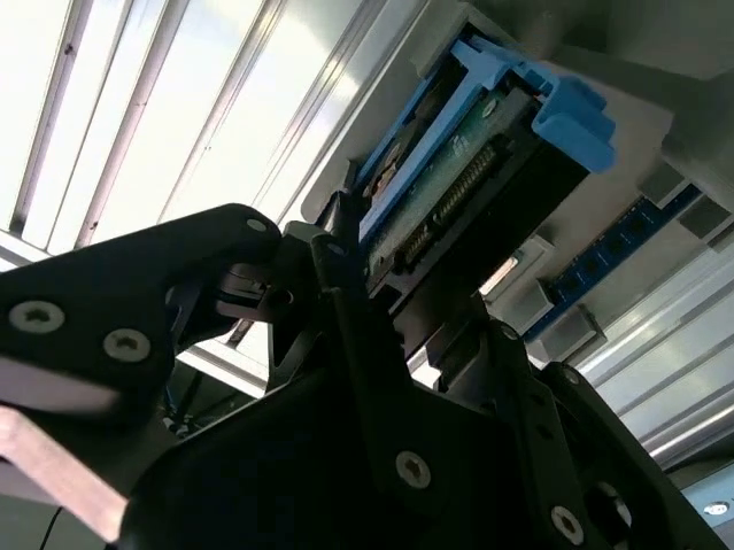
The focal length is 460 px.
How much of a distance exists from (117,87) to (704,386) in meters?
0.44

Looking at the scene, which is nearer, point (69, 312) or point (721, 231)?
point (69, 312)

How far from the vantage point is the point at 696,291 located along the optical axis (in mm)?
295

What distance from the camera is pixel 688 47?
0.22m

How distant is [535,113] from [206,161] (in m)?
0.21

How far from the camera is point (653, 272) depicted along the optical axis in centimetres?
28.4

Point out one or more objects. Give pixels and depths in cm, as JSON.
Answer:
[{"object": "disk", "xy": [460, 172], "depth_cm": 11.0}]

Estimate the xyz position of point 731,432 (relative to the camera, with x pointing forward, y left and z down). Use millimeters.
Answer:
(359, -289, 125)

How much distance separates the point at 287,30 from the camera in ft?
0.74

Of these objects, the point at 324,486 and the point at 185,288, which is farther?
the point at 185,288

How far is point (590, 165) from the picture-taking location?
9.1 centimetres

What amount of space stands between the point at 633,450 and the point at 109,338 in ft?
0.34

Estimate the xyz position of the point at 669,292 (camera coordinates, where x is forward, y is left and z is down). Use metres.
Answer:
(0.296, -0.198, 0.011)

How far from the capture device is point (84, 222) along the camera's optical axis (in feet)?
0.96

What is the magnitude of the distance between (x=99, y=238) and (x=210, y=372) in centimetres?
12.8

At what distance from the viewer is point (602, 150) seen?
89 mm

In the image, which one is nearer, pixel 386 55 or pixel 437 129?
pixel 437 129

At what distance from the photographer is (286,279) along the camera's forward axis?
4.13 inches
